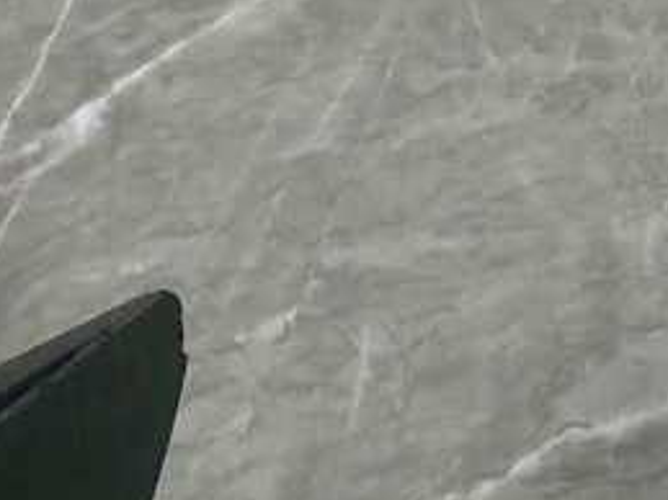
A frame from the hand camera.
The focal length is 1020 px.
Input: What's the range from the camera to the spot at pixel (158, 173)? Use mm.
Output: 313 mm
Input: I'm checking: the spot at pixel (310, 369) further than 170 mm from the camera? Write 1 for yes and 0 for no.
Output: 1
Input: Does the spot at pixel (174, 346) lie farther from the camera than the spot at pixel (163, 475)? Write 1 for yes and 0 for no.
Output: 0
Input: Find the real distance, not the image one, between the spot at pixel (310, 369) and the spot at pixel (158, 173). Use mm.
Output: 85 mm
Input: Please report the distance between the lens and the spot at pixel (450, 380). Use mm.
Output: 253 mm
